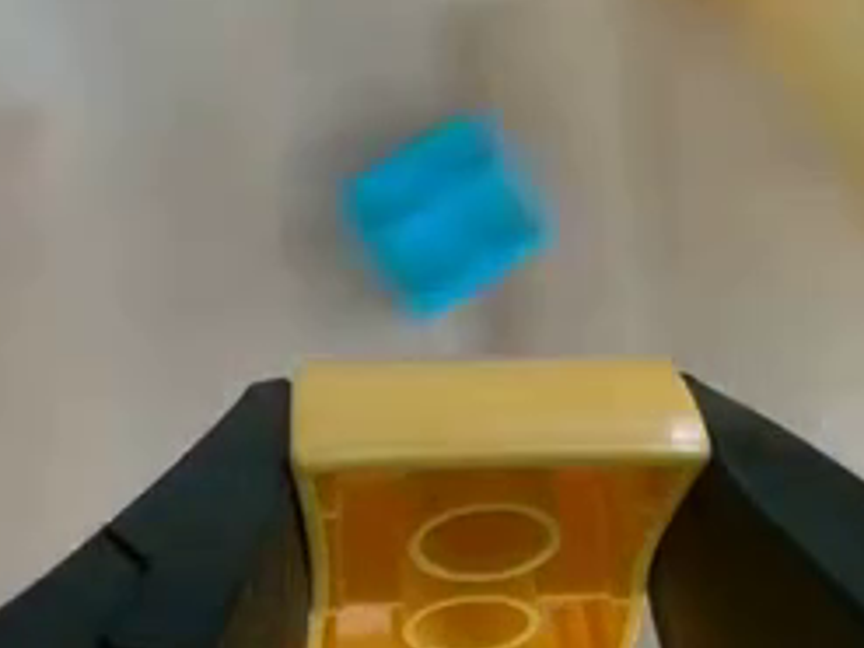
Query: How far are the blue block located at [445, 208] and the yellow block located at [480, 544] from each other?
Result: 14.1 centimetres.
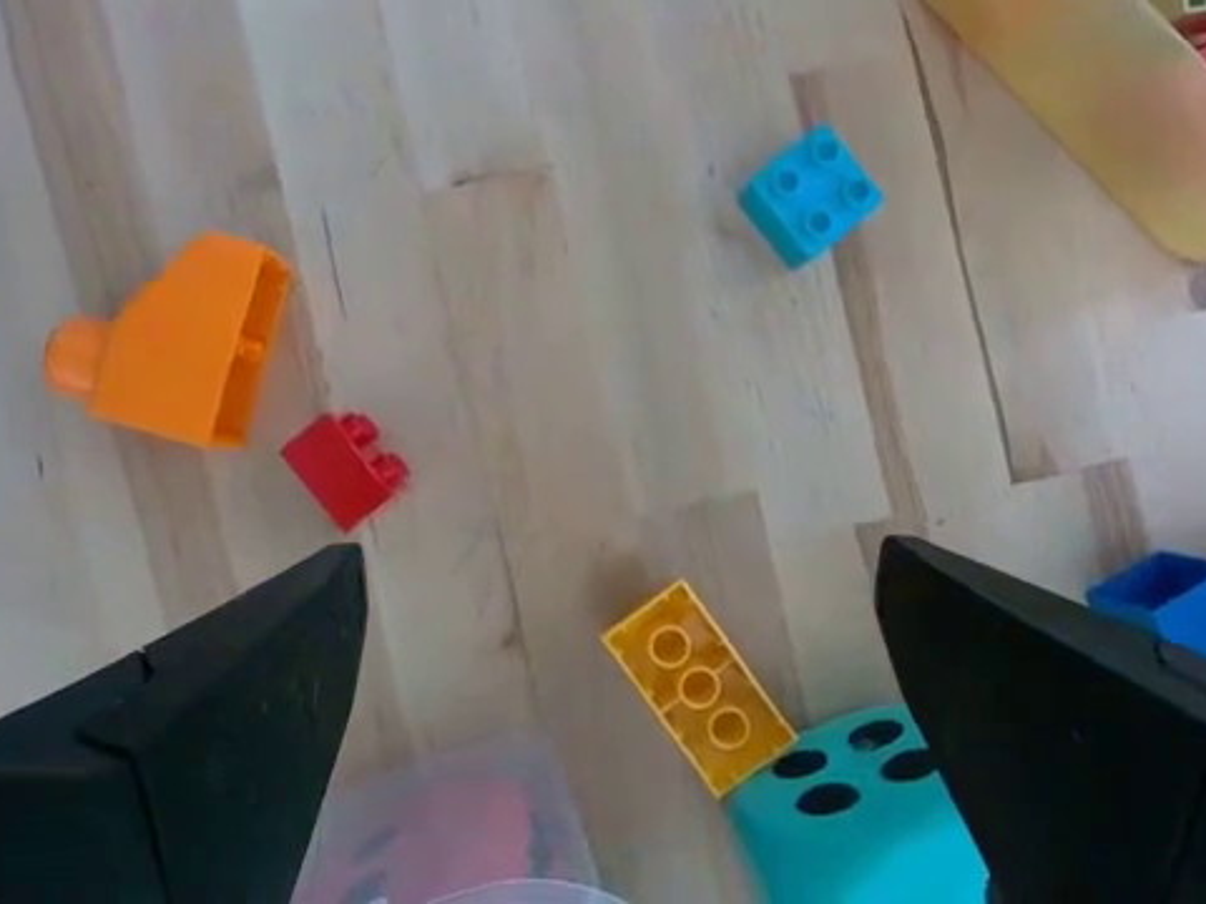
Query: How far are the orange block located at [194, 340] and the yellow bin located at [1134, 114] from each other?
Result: 29.5 centimetres.
